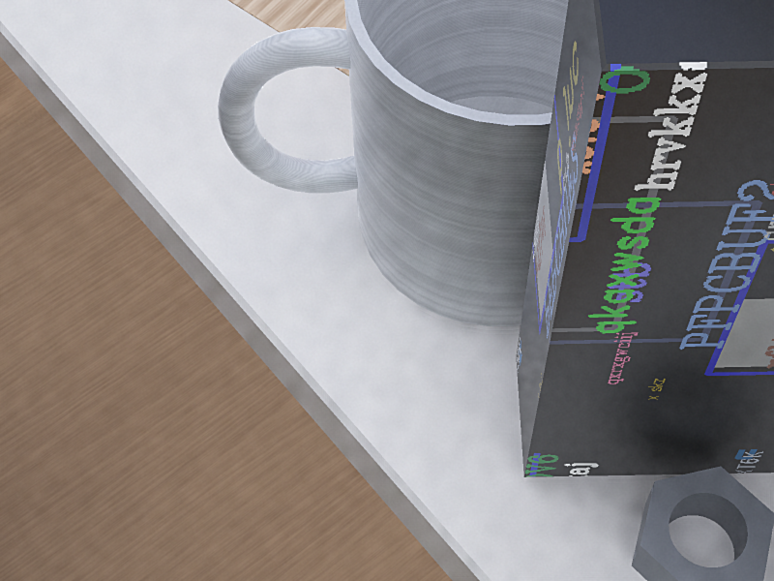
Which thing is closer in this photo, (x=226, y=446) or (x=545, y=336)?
(x=545, y=336)

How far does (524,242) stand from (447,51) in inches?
3.28

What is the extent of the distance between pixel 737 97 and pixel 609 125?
0.022 meters

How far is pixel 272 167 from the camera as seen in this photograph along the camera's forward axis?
0.391 meters

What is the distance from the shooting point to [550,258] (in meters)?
0.306

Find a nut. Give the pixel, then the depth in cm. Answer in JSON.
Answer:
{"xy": [712, 504], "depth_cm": 36.7}

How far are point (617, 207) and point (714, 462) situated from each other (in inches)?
5.34

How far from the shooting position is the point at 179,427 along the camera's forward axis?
1257 mm

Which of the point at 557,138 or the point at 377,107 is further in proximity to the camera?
the point at 377,107

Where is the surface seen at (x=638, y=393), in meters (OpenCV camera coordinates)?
(0.061, 0.025, 0.334)

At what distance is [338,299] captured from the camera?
41.1cm

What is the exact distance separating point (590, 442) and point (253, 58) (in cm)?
13.3

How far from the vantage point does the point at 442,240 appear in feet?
1.214

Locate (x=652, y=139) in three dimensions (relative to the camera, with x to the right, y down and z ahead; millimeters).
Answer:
(47, -27, 242)

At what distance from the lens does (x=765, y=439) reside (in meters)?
0.359

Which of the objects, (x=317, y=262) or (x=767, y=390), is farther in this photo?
(x=317, y=262)

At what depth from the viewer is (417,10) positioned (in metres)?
0.394

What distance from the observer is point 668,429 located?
353 mm
